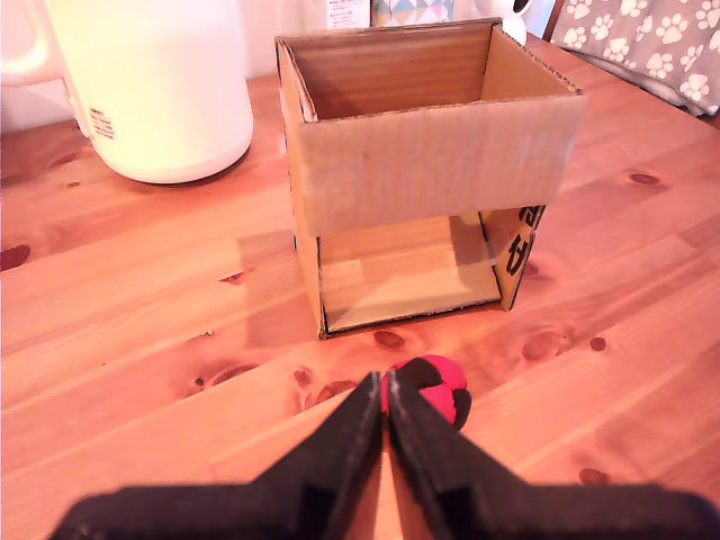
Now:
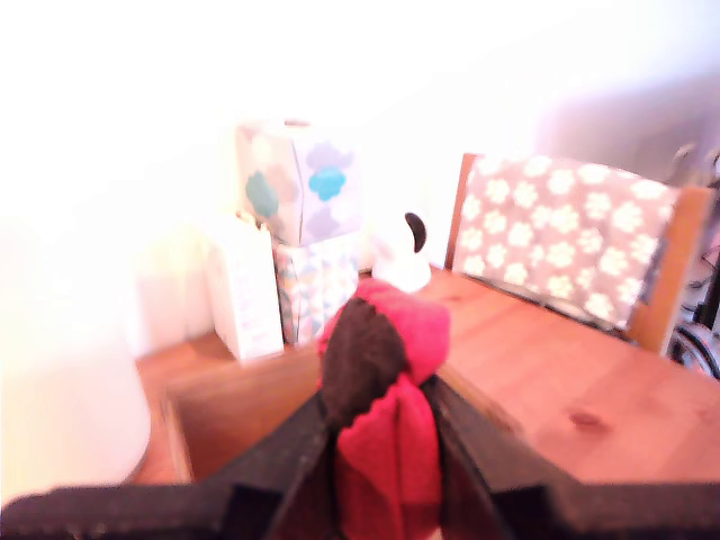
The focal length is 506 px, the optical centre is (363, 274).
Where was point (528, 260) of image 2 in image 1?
[633, 34]
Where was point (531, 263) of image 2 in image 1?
[636, 38]
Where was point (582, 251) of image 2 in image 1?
[695, 26]
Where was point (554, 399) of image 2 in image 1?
[619, 160]
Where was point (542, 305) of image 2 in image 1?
[636, 85]
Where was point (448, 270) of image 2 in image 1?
[546, 41]
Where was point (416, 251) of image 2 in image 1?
[516, 11]
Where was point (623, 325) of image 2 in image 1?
[714, 111]
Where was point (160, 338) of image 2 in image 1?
[257, 64]
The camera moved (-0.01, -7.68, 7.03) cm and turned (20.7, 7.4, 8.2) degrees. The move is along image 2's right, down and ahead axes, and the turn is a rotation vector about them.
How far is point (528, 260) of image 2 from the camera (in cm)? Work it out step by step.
In image 1: (633, 34)
Lens distortion: small
Without the rotation = (633, 34) rotated by (-20.7, -7.4, -8.2) degrees = (513, 213)
Disparity in y = 213 - 260 = -47 px
Pixels from centre = 213 - 274 = -61 px
Depth = (focal length * move down - pixels from centre * move ahead) / disparity = (506 * (-7.68) - (-61) * 7.03) / (-47) = (-3886.08 - (-428.83)) / (-47) = -3457.25 / (-47) = 73.6 cm
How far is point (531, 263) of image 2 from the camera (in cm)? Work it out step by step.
In image 1: (636, 38)
Lens distortion: small
Without the rotation = (636, 38) rotated by (-20.7, -7.4, -8.2) degrees = (516, 216)
Disparity in y = 216 - 263 = -47 px
Pixels from centre = 216 - 274 = -58 px
Depth = (focal length * move down - pixels from centre * move ahead) / disparity = (506 * (-7.68) - (-58) * 7.03) / (-47) = (-3886.08 - (-407.74)) / (-47) = -3478.34 / (-47) = 74.0 cm
